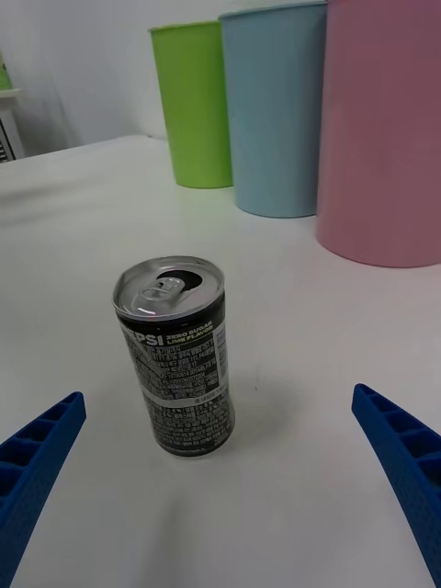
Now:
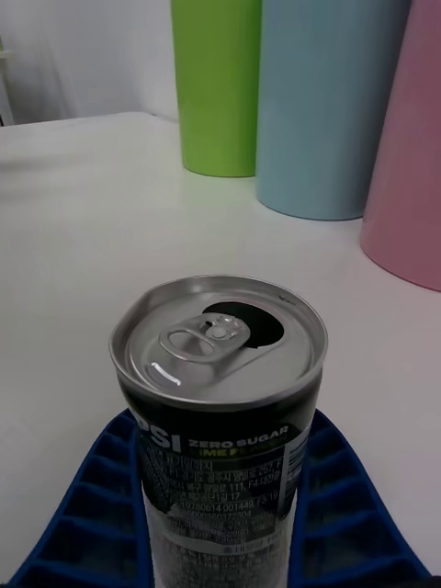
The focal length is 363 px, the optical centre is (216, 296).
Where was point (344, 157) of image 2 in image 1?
[298, 165]
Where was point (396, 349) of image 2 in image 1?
[330, 309]
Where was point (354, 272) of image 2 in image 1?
[307, 256]
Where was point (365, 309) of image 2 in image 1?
[311, 282]
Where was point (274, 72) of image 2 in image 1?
[235, 101]
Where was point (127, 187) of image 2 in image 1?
[126, 204]
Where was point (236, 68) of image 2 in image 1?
[209, 98]
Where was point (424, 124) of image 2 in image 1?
[342, 137]
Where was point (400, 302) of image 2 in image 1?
[340, 276]
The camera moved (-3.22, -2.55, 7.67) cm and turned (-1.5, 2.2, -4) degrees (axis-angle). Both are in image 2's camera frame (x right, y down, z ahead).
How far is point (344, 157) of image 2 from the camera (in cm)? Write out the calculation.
Same point in image 1: (298, 165)
Lens distortion: small
Without the rotation = (298, 165) rotated by (1.5, -2.2, 4) degrees = (293, 161)
Disparity in x = 293 - 344 = -51 px
Pixels from centre = 293 - 216 = 77 px
Depth = (focal length * move right - pixels from centre * move ahead) / disparity = (363 * (-3.22) - 77 * 7.67) / (-51) = (-1168.86 - 590.59) / (-51) = -1759.45 / (-51) = 34.5 cm
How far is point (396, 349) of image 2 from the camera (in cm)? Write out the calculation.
Same point in image 1: (330, 309)
Lens distortion: small
Without the rotation = (330, 309) rotated by (1.5, -2.2, 4) degrees = (314, 307)
Disparity in x = 314 - 396 = -82 px
Pixels from centre = 314 - 216 = 98 px
Depth = (focal length * move right - pixels from centre * move ahead) / disparity = (363 * (-3.22) - 98 * 7.67) / (-82) = (-1168.86 - 751.66) / (-82) = -1920.52 / (-82) = 23.4 cm
